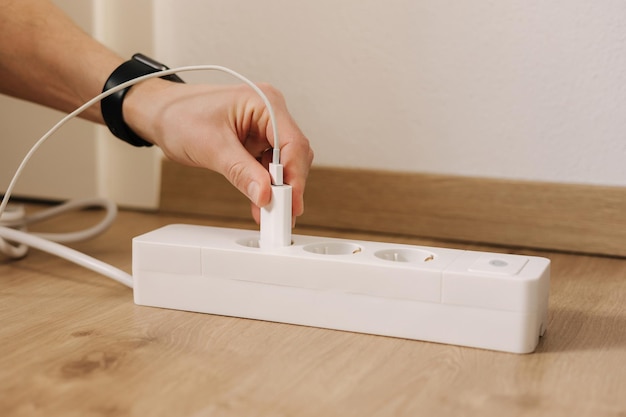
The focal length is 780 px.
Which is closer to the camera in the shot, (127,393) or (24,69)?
(127,393)

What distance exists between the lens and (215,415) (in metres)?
0.48

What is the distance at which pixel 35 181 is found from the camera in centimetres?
121

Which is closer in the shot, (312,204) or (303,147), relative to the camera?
(303,147)

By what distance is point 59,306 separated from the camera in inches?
27.2

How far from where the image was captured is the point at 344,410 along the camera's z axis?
0.48m

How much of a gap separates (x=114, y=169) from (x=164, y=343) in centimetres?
61

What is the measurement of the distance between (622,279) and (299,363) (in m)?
0.42

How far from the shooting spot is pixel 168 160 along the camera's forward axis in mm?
1108

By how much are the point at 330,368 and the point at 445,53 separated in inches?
20.9

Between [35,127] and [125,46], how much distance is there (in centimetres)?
20

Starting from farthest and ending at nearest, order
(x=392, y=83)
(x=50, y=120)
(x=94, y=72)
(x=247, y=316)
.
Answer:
(x=50, y=120), (x=392, y=83), (x=94, y=72), (x=247, y=316)

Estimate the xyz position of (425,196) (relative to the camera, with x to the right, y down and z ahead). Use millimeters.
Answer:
(143, -15, 993)

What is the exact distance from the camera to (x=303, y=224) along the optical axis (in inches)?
41.4

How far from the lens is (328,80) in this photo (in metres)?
1.03

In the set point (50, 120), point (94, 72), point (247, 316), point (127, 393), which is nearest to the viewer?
point (127, 393)

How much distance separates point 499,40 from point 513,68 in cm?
4

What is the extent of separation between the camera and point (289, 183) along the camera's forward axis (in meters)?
0.68

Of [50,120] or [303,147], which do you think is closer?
[303,147]

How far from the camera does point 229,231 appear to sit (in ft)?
2.33

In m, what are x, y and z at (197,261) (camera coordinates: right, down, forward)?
(-0.10, 0.04, 0.65)

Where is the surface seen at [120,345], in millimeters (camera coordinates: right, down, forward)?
(-147, 104, 595)

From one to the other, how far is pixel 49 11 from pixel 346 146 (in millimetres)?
400
